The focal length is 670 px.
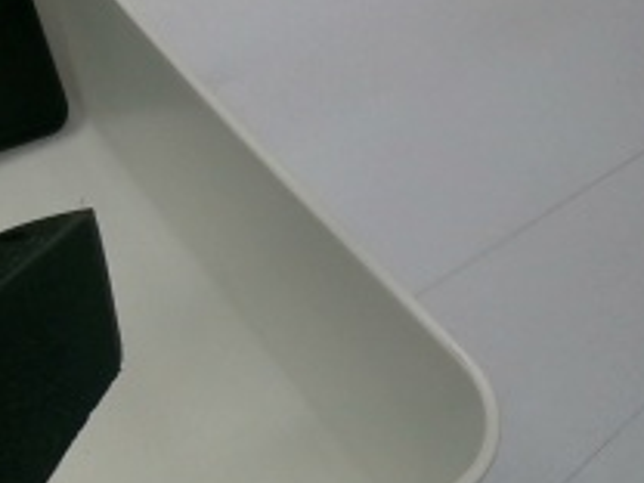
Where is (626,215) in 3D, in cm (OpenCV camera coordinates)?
(14.8, -1.3, 31.1)

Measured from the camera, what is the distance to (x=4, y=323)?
0.072m

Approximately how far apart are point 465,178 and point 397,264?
68 millimetres

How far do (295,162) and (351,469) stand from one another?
0.156 metres

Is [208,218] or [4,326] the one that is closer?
[4,326]

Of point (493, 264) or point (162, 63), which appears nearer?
point (162, 63)

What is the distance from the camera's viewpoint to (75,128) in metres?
0.326

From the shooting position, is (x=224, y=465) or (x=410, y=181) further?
(x=410, y=181)

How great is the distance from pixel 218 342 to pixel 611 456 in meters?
0.150

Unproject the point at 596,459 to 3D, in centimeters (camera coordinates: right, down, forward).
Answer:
(9.9, 7.9, 22.7)

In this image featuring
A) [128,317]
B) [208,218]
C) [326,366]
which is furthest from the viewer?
[128,317]

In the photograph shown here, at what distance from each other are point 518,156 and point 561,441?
157mm

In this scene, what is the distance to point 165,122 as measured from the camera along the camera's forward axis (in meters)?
0.239

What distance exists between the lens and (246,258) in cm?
22.7

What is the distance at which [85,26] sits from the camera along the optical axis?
0.903 feet

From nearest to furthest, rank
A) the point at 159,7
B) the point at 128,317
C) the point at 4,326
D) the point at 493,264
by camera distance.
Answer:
the point at 4,326 < the point at 128,317 < the point at 493,264 < the point at 159,7

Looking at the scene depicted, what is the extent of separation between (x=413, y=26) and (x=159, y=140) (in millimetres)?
216

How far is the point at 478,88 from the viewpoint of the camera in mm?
373

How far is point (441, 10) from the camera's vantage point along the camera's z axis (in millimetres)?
424

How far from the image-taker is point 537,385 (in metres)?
0.247

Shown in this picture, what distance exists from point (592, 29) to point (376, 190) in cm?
21.3

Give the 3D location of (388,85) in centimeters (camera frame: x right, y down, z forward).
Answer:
(3.7, -8.4, 37.0)

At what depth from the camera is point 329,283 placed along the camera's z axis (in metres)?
0.182
